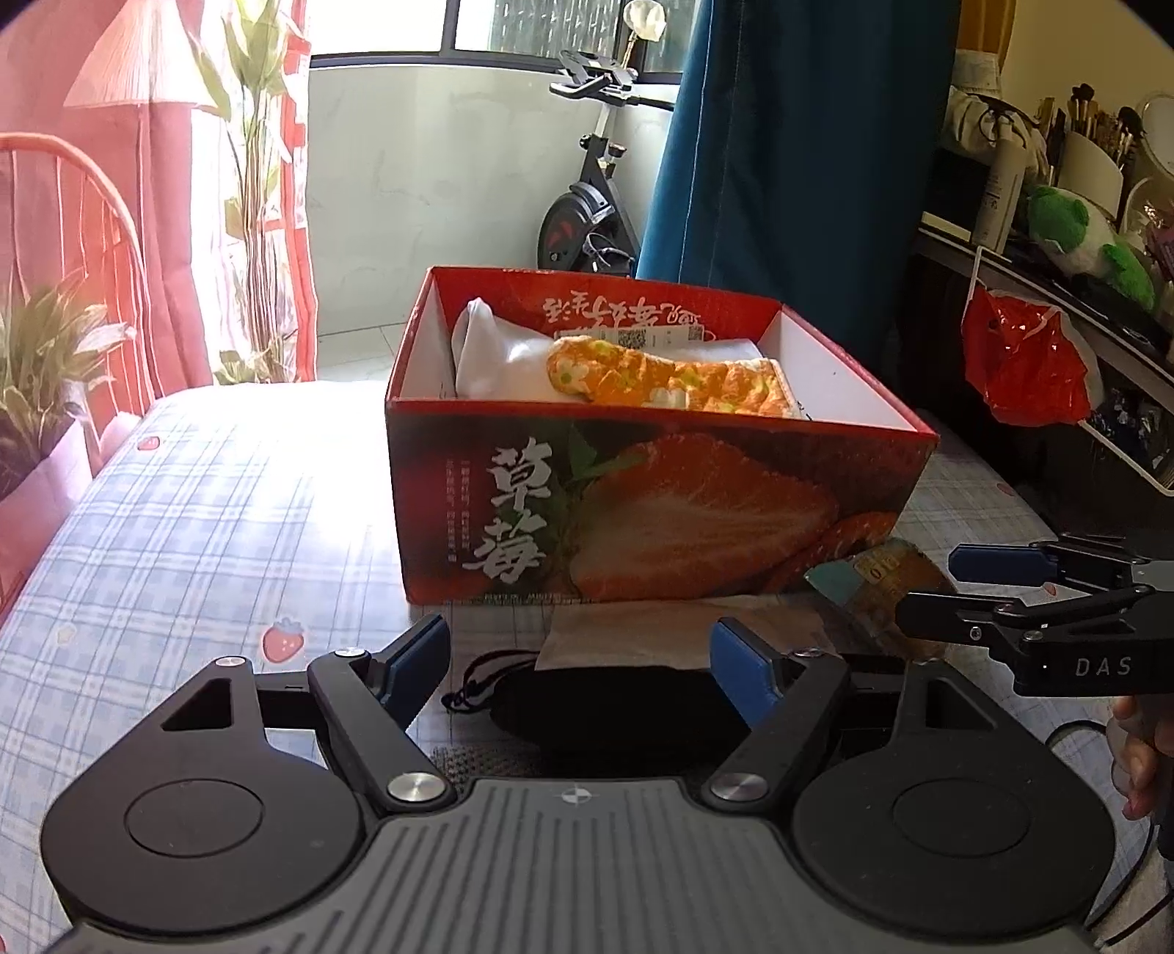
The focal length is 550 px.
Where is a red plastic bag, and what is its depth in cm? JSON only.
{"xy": [1033, 369], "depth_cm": 38.4}
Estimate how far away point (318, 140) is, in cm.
139.5
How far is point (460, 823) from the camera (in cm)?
5.1
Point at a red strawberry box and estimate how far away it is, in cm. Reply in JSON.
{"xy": [519, 501], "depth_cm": 25.7}
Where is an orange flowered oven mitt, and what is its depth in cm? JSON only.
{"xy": [605, 372], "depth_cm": 35.7}
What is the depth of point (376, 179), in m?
1.580
